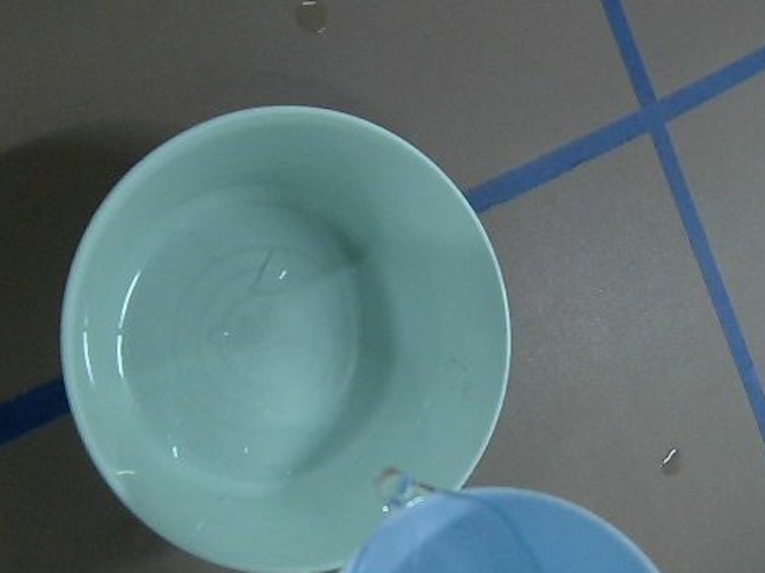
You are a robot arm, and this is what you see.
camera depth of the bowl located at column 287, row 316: 9.1 inches.
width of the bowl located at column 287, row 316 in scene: 4.6 inches.
